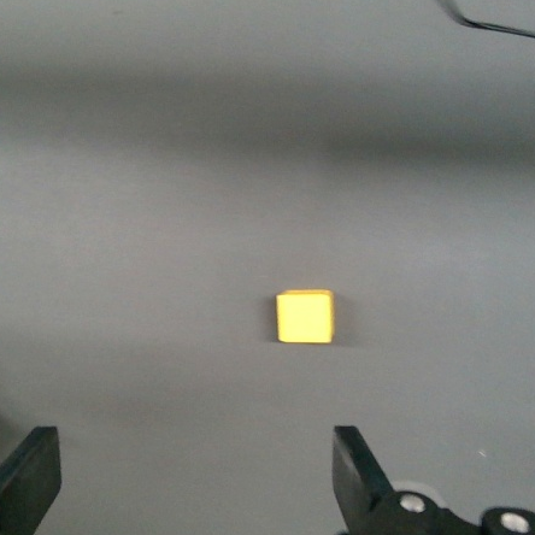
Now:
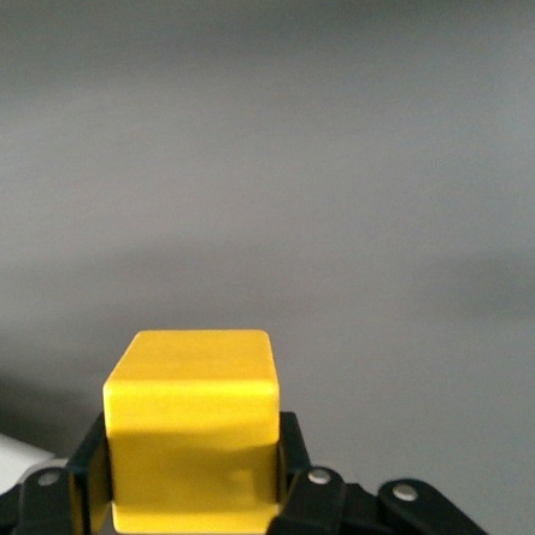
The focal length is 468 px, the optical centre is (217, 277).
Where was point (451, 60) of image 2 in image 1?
[277, 198]
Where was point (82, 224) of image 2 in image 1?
[3, 244]
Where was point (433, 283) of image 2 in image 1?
[244, 350]
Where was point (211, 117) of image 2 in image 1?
[116, 193]
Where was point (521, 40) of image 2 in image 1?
[320, 198]
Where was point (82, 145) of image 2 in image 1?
[21, 187]
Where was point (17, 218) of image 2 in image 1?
out of view
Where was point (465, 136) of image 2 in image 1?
[279, 250]
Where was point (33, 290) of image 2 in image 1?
out of view
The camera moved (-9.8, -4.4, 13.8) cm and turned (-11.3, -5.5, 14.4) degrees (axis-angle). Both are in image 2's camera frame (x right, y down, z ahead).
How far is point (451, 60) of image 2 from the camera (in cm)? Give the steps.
Match in image 1: (277, 198)
Lens distortion: small
Corrected for the turn = (277, 198) rotated by (11.3, 5.5, -14.4) degrees = (292, 78)
Disparity in x = 292 - 451 = -159 px
Pixels from centre = 292 - 217 = 75 px
Depth = (focal length · move right - pixels from centre · move ahead) / disparity = (468 · (-9.8) - 75 · 13.8) / (-159) = (-4586.4 - 1035) / (-159) = -5621.4 / (-159) = 35.4 cm
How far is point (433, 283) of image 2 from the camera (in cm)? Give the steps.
Match in image 1: (244, 350)
Lens distortion: small
Corrected for the turn = (244, 350) rotated by (11.3, 5.5, -14.4) degrees = (295, 244)
Disparity in x = 295 - 433 = -138 px
Pixels from centre = 295 - 217 = 78 px
Depth = (focal length · move right - pixels from centre · move ahead) / disparity = (468 · (-9.8) - 78 · 13.8) / (-138) = (-4586.4 - 1076.4) / (-138) = -5662.8 / (-138) = 41.0 cm
